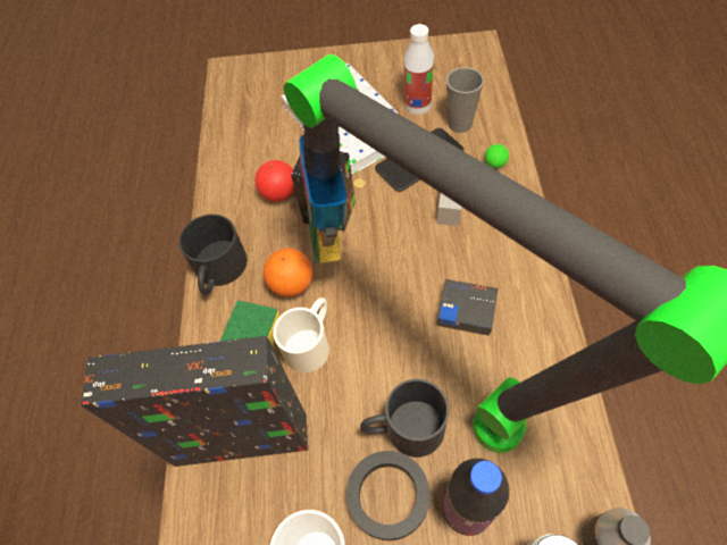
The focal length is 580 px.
Of the box at <467, 307> and the ball at <496, 156>, the one nearer the lens is the box.
Seen from the camera, the mug at <301, 336> lies at a depth of 901 millimetres.
Comparing the surface at <208, 353> and the surface at <247, 60>, the more distant object is the surface at <247, 60>.
The photo places the surface at <293, 426> at a depth of 710 millimetres.
Subtracting the depth of the surface at <247, 516> from that of the surface at <540, 11> gives 1554 millimetres.
The camera's distance to the surface at <466, 122> comes out to 1073 millimetres.
The actual distance between the ball at <496, 156> and the box at <467, 307> is close to 300 millimetres.
